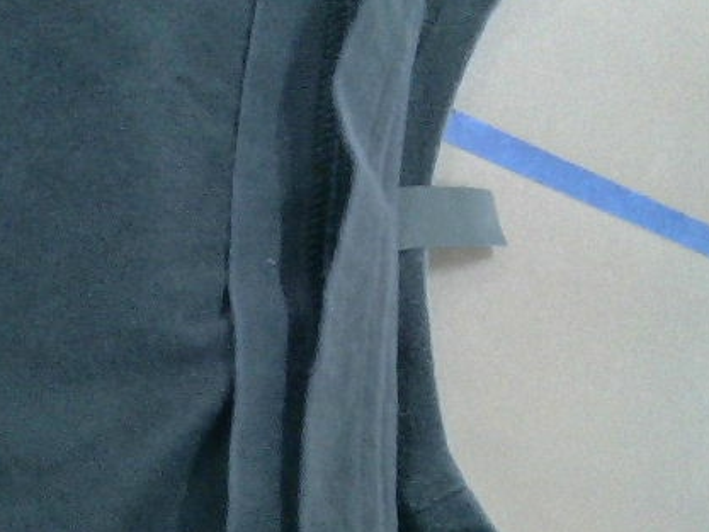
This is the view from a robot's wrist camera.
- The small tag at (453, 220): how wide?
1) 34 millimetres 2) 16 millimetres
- 2
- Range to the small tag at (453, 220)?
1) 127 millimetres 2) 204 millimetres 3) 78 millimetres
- 2
